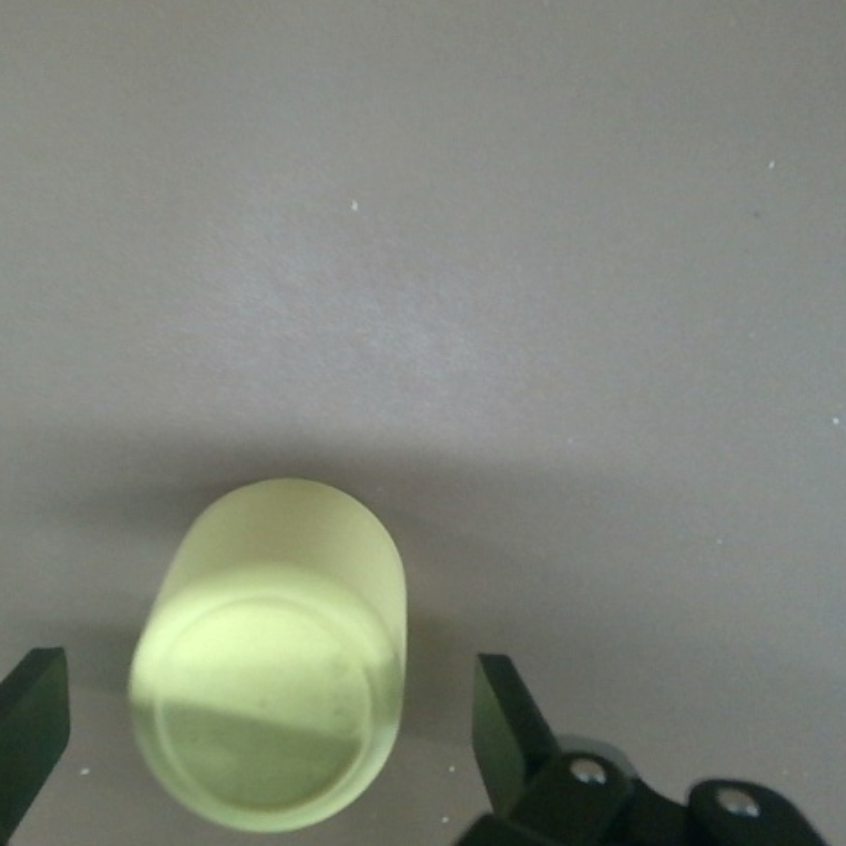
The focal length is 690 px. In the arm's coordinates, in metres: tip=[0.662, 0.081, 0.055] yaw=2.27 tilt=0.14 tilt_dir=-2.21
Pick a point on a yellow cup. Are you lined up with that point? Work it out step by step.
Yellow cup: at (269, 666)
Spot straight below the gripper: (277, 671)
Gap right in the image ≈ 0.001 m
Gap up in the image ≈ 0.011 m
Image right, in the arm's axes = (cos(yaw), sin(yaw)) = (cos(2.27), sin(2.27)) = (-0.644, 0.765)
Image up, in the arm's axes = (-sin(yaw), cos(yaw)) = (-0.765, -0.644)
Move = gap right × image right + gap up × image up = 0.001 × (-0.644, 0.765) + 0.011 × (-0.765, -0.644) = (-0.009, -0.006) m
Target = tip + move = (0.662, 0.081) + (-0.009, -0.006) = (0.653, 0.075) m
Distance to move = √((-0.009)² + (-0.006)²) = 0.011 m
Lined up (within 0.02 m)? 0.011 < 0.02, so yes
